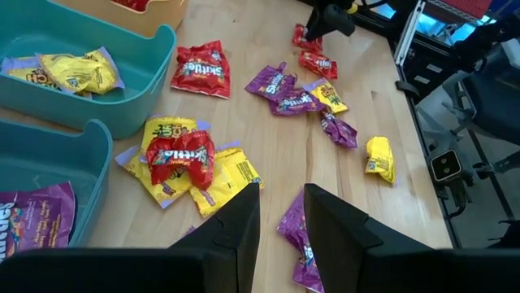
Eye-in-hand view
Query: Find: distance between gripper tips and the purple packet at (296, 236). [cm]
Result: 19.8cm
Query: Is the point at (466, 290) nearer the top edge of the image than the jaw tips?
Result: no
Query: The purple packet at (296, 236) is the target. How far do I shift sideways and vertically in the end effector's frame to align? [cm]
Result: right by 2.8cm; down by 13.4cm
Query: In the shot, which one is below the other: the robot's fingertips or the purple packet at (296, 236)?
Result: the purple packet at (296, 236)
